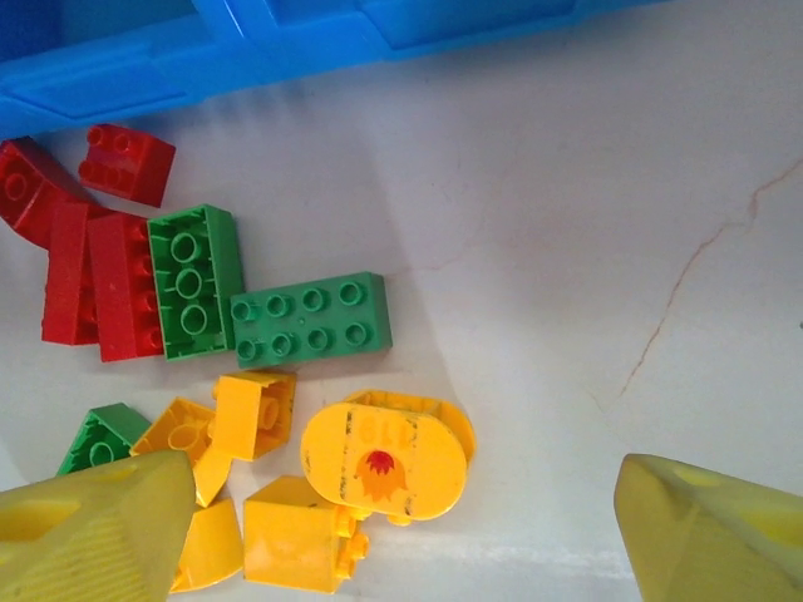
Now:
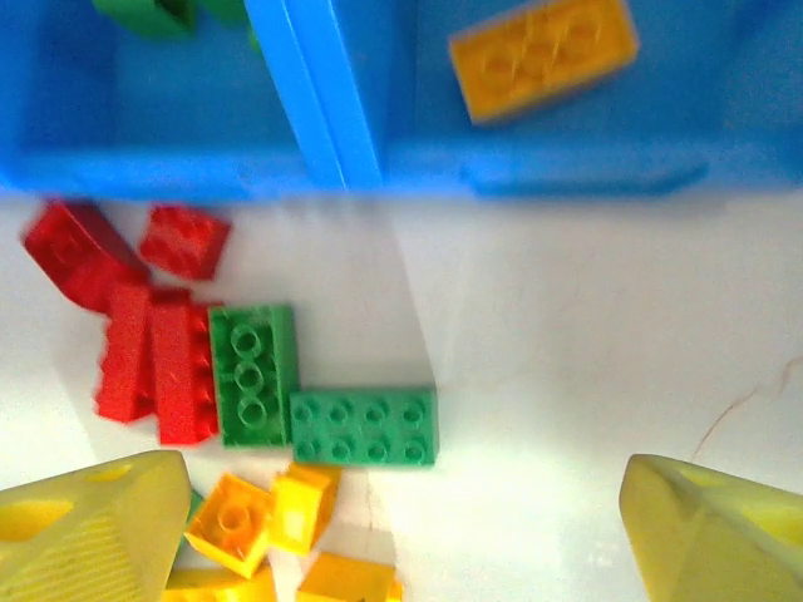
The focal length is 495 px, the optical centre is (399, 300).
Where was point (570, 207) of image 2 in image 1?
[499, 69]
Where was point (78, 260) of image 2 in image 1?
[25, 194]
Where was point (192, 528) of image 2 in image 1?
[139, 448]
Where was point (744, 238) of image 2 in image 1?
[686, 68]
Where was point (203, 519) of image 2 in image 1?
[151, 440]
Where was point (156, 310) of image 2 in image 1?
[93, 224]
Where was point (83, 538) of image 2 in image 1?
on the gripper
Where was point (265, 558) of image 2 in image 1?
[224, 488]
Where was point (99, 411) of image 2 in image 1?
[44, 336]
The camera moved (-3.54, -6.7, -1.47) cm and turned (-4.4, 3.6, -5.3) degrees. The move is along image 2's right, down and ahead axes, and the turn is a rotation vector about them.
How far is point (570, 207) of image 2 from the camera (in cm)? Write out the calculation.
Same point in image 1: (499, 69)
Lens distortion: small
Without the rotation = (499, 69) rotated by (4.4, -3.6, 5.3) degrees = (493, 33)
Parallax in y = 33 - 207 = -174 px
Pixels from centre = 33 - 300 = -267 px
Depth = (focal length * move down - pixels from centre * move ahead) / parallax = (495 * (-6.7) - (-267) * (-1.47)) / (-174) = (-3316.5 - 392.49) / (-174) = -3708.99 / (-174) = 21.3 cm
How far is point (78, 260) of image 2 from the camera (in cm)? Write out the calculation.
Same point in image 1: (25, 194)
Lens distortion: small
Without the rotation = (25, 194) rotated by (4.4, -3.6, 5.3) degrees = (-22, 108)
Parallax in y = 108 - 260 = -152 px
Pixels from centre = 108 - 300 = -192 px
Depth = (focal length * move down - pixels from centre * move ahead) / parallax = (495 * (-6.7) - (-192) * (-1.47)) / (-152) = (-3316.5 - 282.24) / (-152) = -3598.74 / (-152) = 23.7 cm
